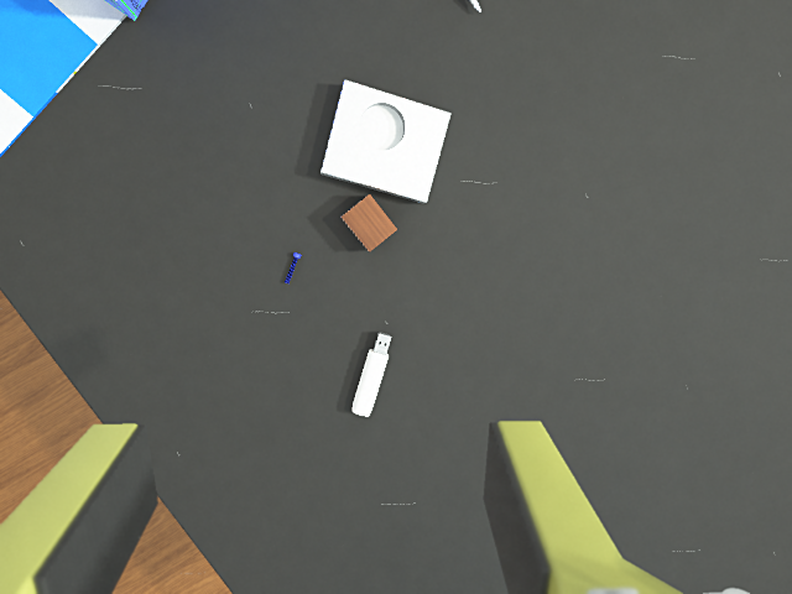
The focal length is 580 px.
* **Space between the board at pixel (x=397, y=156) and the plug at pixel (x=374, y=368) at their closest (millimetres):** 84 millimeters
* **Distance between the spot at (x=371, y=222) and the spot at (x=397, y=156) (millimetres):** 41 millimeters
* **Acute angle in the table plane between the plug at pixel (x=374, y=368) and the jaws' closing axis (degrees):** 73°
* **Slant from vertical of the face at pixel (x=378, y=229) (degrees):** 90°
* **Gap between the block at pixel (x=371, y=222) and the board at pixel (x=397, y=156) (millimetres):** 4 millimeters
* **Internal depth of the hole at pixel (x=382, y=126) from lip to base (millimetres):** 8 millimeters
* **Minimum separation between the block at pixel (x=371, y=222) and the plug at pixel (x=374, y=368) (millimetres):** 51 millimeters
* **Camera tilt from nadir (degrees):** 11°
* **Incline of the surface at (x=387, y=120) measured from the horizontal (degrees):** 0°
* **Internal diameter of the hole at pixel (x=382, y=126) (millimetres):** 27 millimeters
